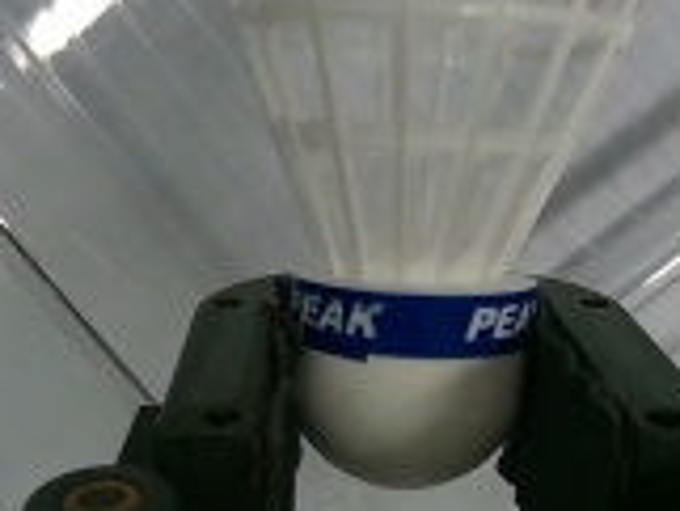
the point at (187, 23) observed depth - 0.177 m
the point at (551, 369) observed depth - 0.090 m
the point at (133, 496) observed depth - 0.070 m
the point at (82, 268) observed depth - 0.181 m
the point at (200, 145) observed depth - 0.179 m
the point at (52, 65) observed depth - 0.178 m
